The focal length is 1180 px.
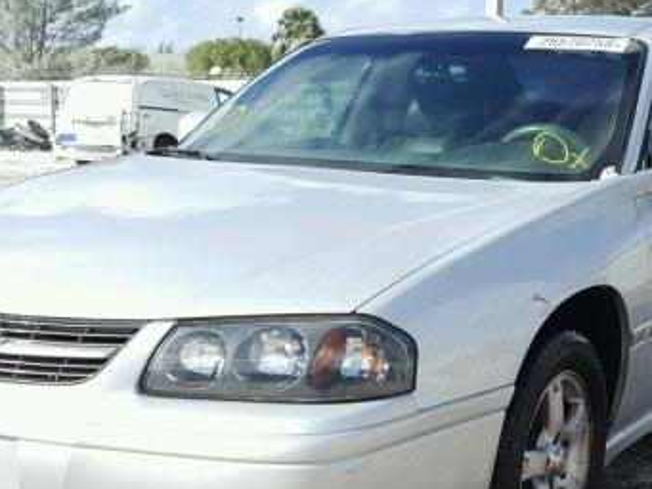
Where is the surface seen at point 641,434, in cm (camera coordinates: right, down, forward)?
(103, 62, 381)

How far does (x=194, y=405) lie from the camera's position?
8.26 feet

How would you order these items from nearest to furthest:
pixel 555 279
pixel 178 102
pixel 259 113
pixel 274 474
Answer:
pixel 274 474 → pixel 555 279 → pixel 259 113 → pixel 178 102

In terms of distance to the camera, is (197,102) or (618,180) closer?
(618,180)

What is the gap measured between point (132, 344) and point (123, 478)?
292 millimetres

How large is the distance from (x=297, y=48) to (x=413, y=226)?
2.02 metres

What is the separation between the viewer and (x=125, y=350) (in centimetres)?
258

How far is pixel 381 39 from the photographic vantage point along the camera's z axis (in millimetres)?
4491

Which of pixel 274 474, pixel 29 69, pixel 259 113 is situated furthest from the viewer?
pixel 29 69

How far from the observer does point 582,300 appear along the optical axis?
329 centimetres

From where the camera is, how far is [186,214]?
10.4 feet

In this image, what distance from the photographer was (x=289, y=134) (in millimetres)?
4156

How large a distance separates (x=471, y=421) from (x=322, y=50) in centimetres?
226

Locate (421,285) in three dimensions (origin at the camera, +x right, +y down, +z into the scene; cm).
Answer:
(22, 9, 268)

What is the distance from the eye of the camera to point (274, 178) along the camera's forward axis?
3.63 m

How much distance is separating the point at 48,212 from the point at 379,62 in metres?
1.53

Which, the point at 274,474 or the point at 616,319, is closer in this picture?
the point at 274,474

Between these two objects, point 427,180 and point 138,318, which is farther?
point 427,180

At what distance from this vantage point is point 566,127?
376 cm

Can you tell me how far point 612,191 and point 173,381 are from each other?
155 centimetres

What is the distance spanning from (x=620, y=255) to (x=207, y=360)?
4.53 ft

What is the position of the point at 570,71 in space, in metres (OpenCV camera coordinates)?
(0.81, -0.57, 3.95)

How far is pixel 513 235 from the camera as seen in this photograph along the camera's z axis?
9.82 feet
